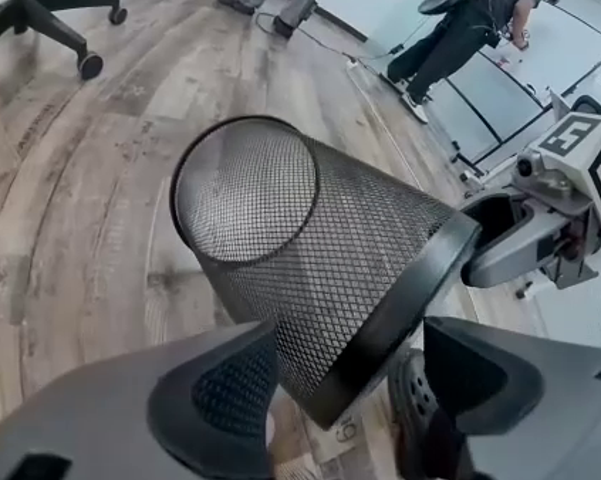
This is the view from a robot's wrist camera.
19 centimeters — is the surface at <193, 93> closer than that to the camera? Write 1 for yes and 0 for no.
0
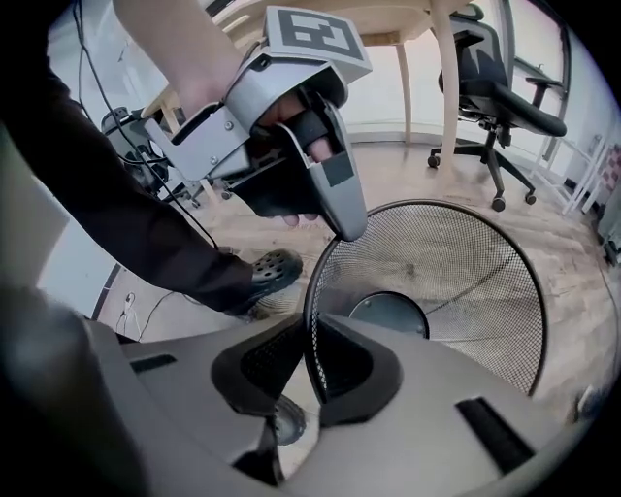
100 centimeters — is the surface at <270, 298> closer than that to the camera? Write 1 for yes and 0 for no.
1
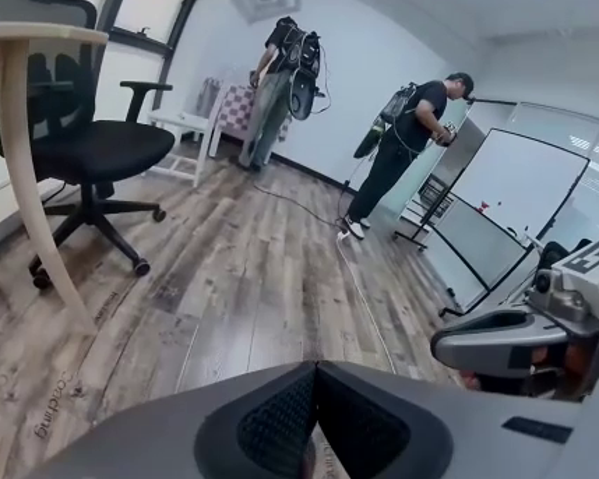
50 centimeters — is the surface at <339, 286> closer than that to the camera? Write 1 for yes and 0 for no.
0
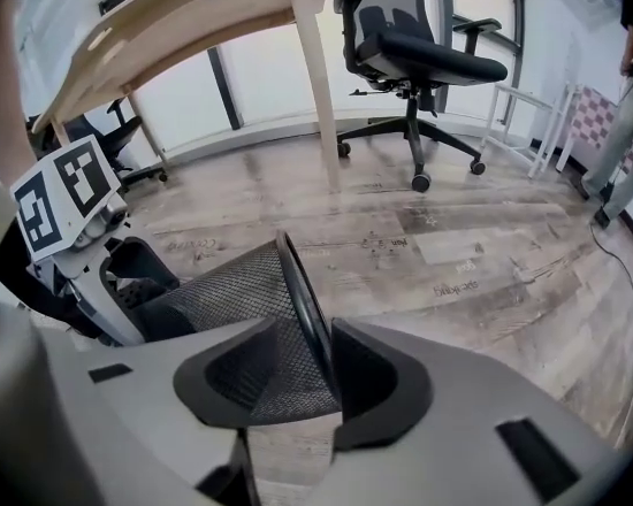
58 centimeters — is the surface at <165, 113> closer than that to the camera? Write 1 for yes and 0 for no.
0
